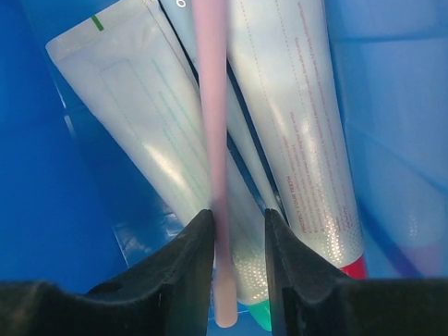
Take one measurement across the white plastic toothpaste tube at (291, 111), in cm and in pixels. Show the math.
True size: about 3.5 cm
Edges: (253, 118), (336, 104)
Size in pixels = sqrt((336 - 253)^2 + (118 - 104)^2) = 84 px
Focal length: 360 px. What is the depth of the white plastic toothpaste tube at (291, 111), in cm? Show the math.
Depth = focal length * true size / size in pixels = 360 * 3.5 / 84 = 15.0 cm
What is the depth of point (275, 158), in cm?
15.6
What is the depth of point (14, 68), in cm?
13.9
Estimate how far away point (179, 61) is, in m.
0.148
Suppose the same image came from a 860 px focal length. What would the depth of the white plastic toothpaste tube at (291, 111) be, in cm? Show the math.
Depth = focal length * true size / size in pixels = 860 * 3.5 / 84 = 35.8 cm
